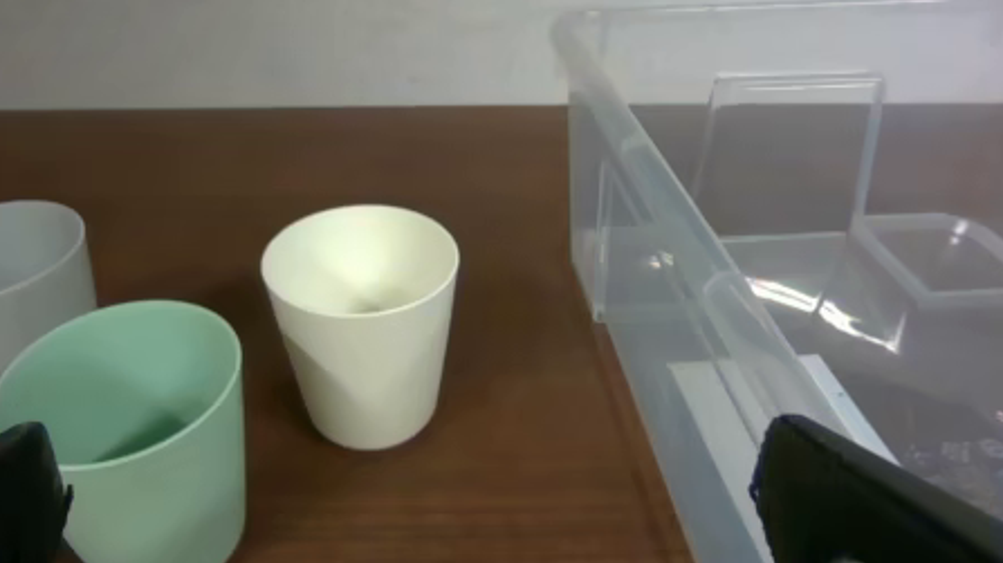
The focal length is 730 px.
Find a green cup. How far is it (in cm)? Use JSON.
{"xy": [129, 380], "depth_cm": 27.7}
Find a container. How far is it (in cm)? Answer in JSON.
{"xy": [851, 158], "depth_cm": 41.6}
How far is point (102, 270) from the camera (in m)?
0.439
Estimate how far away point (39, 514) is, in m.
0.090
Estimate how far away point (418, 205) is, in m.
0.492
